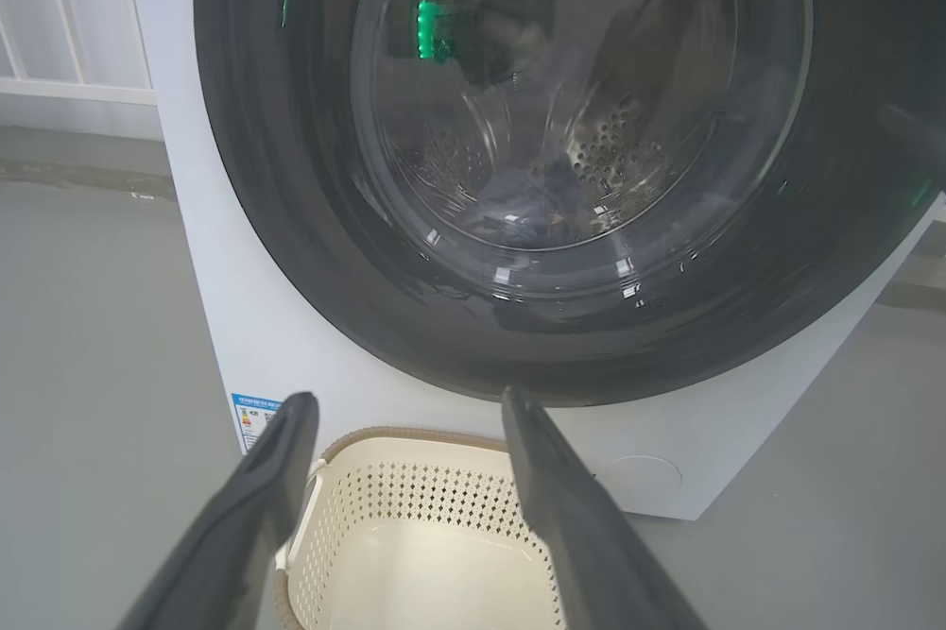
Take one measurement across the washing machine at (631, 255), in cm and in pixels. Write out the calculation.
Physical size ~ 55.9 cm
Opposite edges: (192, 255), (905, 255)
Apparent size = 905 - 192 = 713 px
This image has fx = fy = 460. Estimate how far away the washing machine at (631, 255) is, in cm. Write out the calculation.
Depth = focal length * physical size / apparent size = 460 * 55.9 / 713 = 36.1 cm
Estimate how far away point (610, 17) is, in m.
0.291
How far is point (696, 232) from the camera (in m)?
0.338
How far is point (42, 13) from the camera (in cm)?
89.3
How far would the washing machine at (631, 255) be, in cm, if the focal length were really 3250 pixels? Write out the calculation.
Depth = focal length * physical size / apparent size = 3250 * 55.9 / 713 = 254.8 cm
